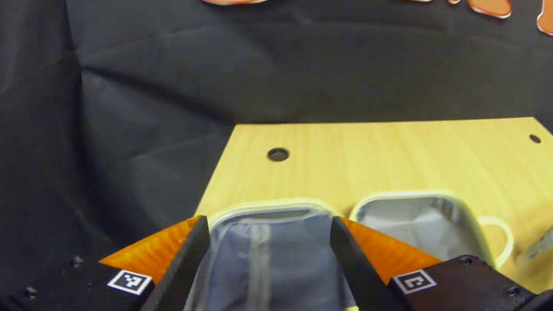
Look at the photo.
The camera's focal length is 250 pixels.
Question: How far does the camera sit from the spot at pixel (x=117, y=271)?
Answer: 73 mm

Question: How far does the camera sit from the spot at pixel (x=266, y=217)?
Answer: 402 mm

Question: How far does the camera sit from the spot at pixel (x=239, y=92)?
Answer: 620 mm

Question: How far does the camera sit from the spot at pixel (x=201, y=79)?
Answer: 588 mm

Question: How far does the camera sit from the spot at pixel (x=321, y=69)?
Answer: 541 mm

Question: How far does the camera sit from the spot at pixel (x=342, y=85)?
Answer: 577 mm

